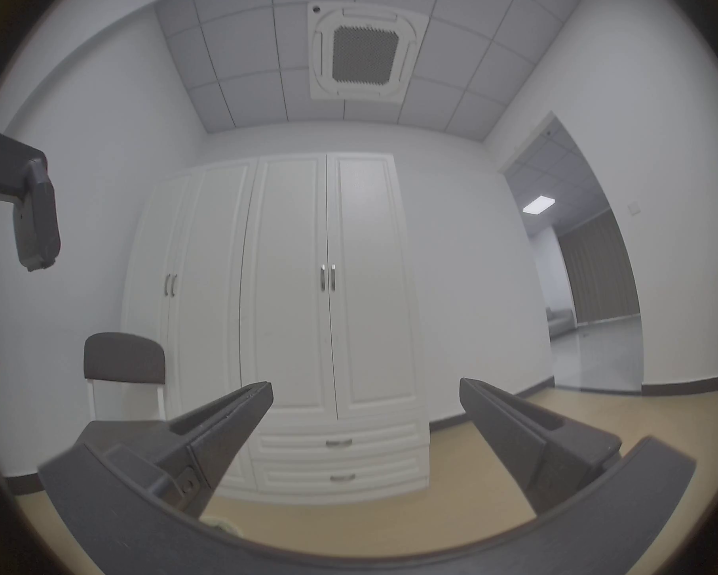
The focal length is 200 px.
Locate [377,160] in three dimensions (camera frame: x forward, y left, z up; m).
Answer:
(1.063, -0.103, 0.730)

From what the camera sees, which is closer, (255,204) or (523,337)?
(255,204)

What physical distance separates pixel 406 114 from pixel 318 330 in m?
2.37

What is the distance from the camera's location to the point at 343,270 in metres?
0.91

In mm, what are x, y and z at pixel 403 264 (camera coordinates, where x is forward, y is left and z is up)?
(945, -211, 107)

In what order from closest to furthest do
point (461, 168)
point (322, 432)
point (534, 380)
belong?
point (322, 432) → point (534, 380) → point (461, 168)

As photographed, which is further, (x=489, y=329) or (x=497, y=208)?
(x=497, y=208)

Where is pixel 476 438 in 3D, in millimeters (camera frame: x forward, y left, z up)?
(1081, -786, -1020)

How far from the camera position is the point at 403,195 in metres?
1.65

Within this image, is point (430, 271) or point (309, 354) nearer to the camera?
point (309, 354)

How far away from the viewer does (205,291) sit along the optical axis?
814 millimetres

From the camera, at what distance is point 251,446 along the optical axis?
69.3 centimetres

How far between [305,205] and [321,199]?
0.283 ft

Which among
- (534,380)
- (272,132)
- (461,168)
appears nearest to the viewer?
(534,380)

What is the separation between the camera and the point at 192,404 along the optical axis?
27.39 inches

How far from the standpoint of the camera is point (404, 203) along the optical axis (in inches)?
64.11

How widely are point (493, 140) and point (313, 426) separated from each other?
3.22m

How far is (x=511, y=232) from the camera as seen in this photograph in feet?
5.73

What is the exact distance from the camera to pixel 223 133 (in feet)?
5.40

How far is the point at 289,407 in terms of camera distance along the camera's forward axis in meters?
0.76

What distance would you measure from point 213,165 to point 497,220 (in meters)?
2.40

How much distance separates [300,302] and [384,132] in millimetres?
2025

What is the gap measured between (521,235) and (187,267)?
2761 mm
